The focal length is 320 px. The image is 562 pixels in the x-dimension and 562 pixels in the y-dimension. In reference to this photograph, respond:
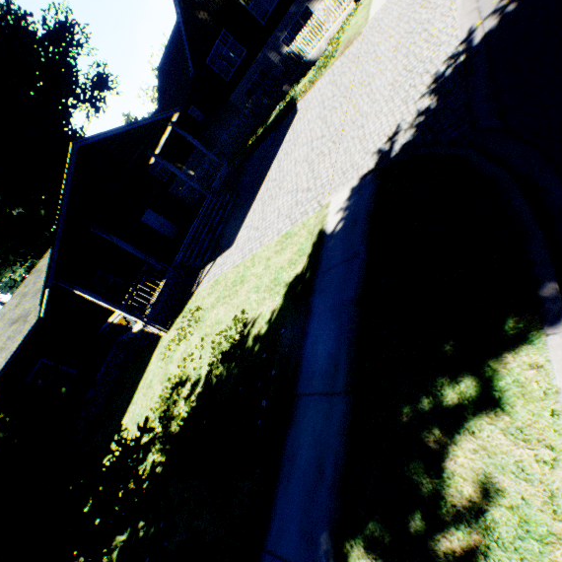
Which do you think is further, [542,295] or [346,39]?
[346,39]

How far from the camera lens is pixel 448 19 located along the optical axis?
7.10m

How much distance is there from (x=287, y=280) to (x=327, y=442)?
146 inches

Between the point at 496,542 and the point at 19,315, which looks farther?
the point at 19,315

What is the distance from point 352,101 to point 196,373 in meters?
8.99

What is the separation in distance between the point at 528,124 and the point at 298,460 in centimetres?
502

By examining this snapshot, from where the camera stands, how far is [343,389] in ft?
13.1

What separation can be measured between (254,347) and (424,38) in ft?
26.8

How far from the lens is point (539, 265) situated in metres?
2.94

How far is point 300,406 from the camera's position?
175 inches

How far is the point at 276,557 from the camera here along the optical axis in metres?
3.52

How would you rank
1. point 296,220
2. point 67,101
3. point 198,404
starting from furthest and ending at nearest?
1. point 67,101
2. point 296,220
3. point 198,404

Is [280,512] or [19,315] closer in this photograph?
[280,512]

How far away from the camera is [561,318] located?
103 inches

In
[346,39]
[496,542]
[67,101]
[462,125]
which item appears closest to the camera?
[496,542]

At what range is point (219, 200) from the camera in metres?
15.9

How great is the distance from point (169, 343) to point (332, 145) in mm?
8978

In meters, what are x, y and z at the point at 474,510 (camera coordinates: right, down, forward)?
(1.44, 1.71, 2.42)

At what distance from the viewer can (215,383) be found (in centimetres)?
714

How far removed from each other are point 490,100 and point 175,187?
3636cm

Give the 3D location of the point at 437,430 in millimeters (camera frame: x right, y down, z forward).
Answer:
(1398, 1345, 2901)

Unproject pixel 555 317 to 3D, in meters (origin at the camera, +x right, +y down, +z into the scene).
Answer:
(2.22, 0.30, 2.64)

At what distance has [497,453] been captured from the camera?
8.16 feet
